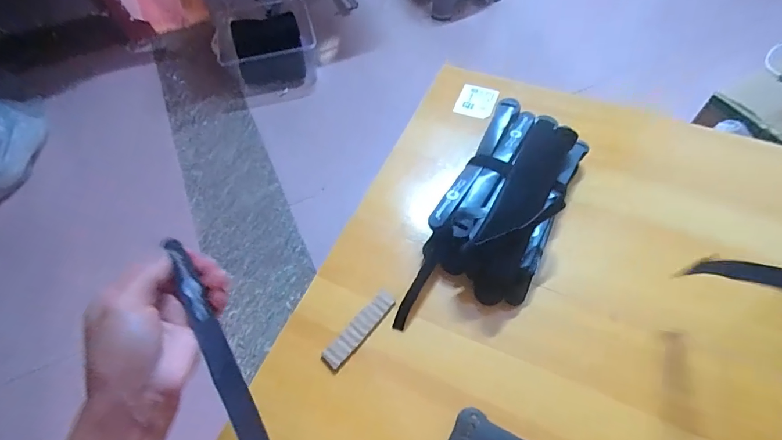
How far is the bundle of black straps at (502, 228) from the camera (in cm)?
43.8
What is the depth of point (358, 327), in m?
0.395
